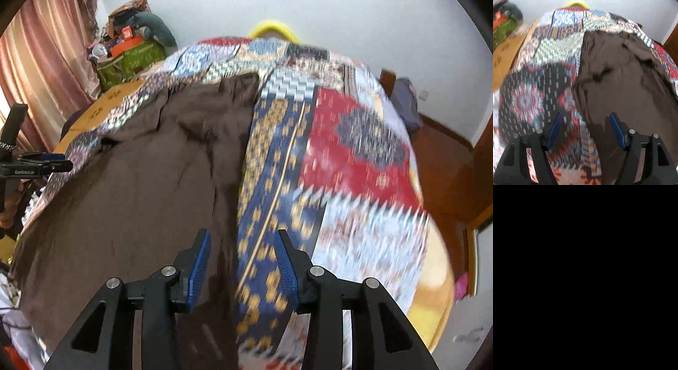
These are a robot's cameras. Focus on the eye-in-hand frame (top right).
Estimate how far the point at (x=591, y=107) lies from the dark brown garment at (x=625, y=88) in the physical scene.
0.077 m

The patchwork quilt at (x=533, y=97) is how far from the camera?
0.184 m

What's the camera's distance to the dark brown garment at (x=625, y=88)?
0.158 m

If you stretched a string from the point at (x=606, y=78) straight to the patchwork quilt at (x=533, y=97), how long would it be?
0.174 m

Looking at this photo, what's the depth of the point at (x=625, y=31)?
0.296 m

